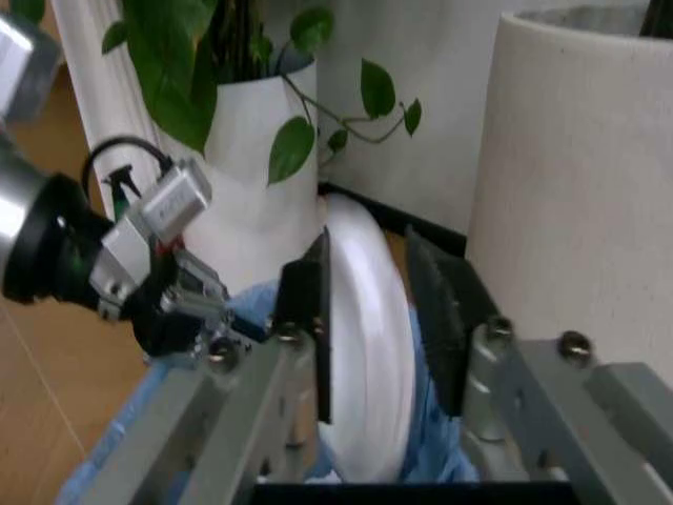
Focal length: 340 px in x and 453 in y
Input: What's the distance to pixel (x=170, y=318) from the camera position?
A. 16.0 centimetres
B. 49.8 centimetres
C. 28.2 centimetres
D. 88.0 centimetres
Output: C
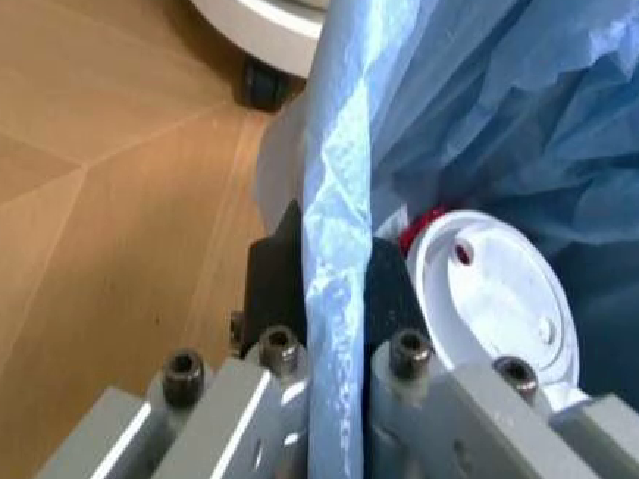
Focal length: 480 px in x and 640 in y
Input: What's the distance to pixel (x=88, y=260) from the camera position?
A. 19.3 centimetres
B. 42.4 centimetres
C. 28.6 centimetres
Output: B
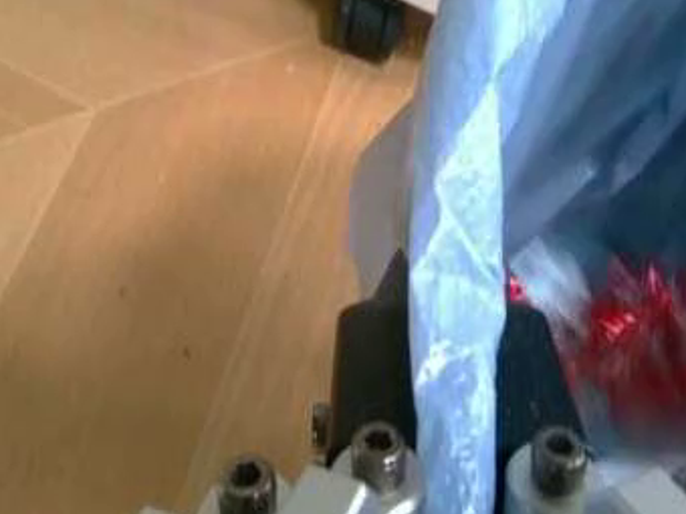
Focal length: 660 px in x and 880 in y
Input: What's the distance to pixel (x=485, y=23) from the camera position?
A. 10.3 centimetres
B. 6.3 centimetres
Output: A
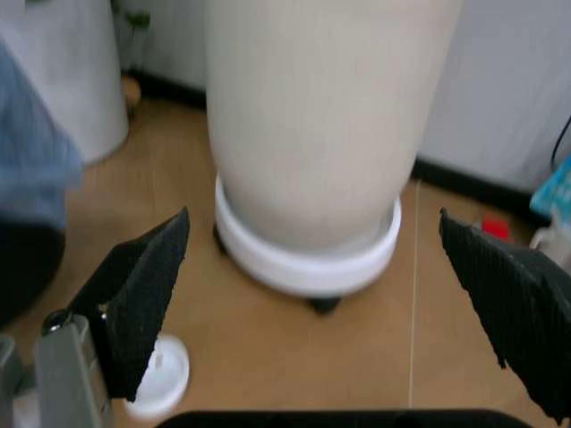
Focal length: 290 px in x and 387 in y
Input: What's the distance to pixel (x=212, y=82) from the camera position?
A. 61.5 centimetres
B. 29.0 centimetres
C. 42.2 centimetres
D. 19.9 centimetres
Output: C
